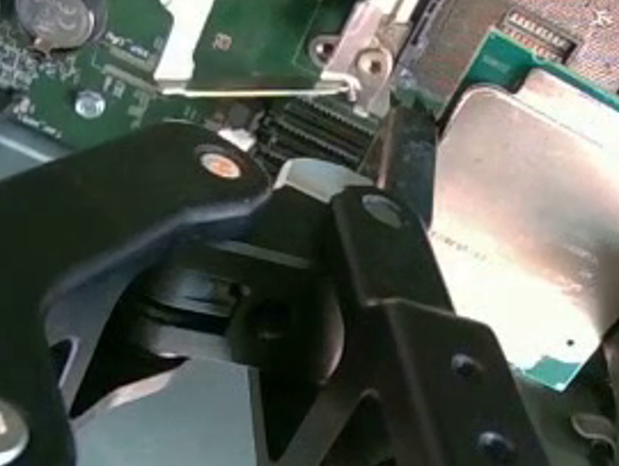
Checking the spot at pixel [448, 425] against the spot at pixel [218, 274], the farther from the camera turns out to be the spot at pixel [218, 274].
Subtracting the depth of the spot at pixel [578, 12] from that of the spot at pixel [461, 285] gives -3.0 in.
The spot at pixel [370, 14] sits 9.0 in from the camera.
